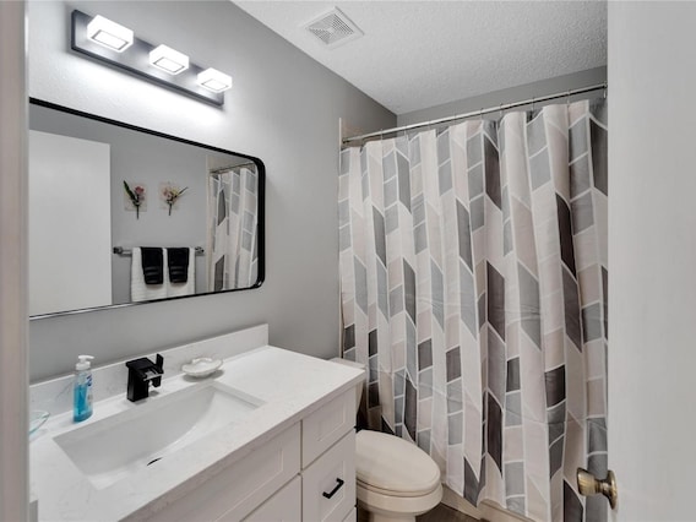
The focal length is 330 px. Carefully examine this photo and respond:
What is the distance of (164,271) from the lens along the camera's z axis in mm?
1251

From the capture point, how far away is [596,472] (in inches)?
54.4

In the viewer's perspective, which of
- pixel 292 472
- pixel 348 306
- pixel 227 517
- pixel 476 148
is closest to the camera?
pixel 227 517

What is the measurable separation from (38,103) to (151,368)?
2.77ft

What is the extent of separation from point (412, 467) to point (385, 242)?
1132mm

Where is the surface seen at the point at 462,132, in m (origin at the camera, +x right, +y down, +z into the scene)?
(0.57, -0.63, 1.64)

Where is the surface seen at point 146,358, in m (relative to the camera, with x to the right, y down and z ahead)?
(-0.70, 0.34, 1.17)

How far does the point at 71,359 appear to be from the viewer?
3.41ft

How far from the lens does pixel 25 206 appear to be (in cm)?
24

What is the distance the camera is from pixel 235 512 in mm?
822

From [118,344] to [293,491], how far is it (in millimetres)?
745

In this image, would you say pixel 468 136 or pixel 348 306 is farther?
pixel 348 306

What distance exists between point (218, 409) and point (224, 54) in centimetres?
145

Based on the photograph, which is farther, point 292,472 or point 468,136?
point 468,136

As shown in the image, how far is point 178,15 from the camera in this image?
4.23 ft

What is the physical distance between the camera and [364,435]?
1.73 metres

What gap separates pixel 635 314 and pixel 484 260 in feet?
4.01

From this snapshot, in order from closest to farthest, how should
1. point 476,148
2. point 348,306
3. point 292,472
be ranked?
1. point 292,472
2. point 476,148
3. point 348,306

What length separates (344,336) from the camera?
2110 mm

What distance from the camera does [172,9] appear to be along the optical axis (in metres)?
1.27

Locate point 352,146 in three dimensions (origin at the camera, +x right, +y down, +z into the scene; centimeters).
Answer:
(3, -73, 212)

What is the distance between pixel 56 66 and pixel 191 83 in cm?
42
